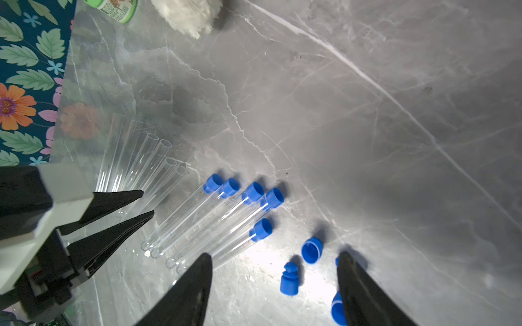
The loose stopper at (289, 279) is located 74 millimeters from the end effector's fingertips.
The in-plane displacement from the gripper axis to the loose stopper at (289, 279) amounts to 16 millimeters to the right and 64 millimeters down.
